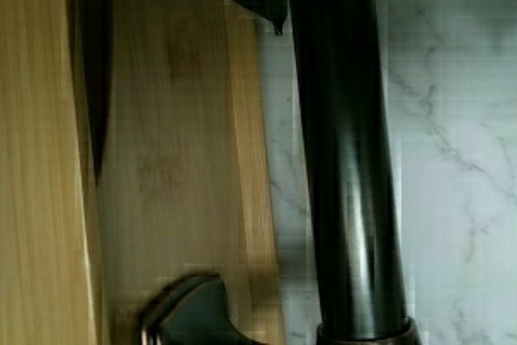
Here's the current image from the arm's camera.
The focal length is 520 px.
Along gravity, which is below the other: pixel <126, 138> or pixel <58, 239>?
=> Pixel <126, 138>.
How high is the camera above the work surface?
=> Approx. 21.6 centimetres.
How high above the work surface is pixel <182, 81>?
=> Approx. 6.9 centimetres.
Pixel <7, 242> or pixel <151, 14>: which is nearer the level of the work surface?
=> Pixel <151, 14>.
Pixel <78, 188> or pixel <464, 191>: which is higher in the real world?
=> Pixel <78, 188>.
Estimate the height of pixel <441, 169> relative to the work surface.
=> Approx. 0.0 centimetres.
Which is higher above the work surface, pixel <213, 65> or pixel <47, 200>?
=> Pixel <47, 200>.
